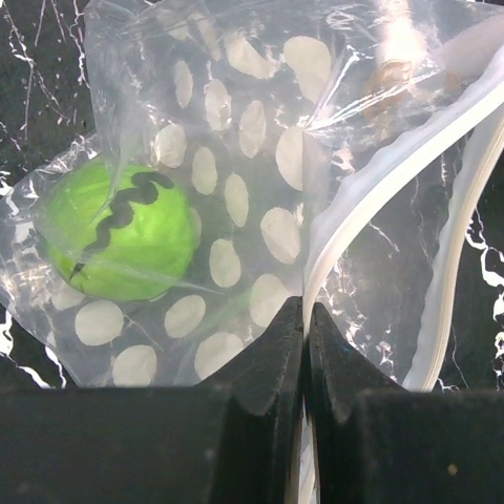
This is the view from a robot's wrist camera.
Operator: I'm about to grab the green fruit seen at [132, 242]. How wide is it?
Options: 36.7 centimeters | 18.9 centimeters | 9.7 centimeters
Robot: 9.7 centimeters
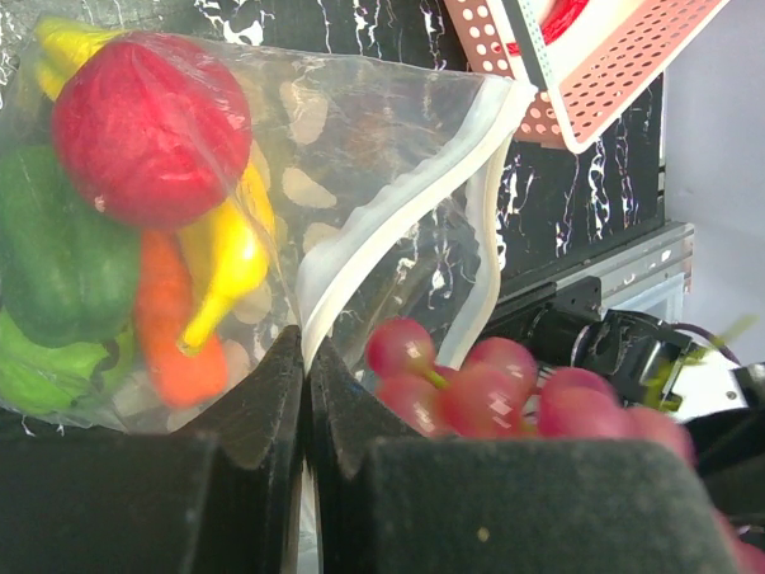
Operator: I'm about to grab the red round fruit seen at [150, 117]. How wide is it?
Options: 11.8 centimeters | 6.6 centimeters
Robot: 6.6 centimeters
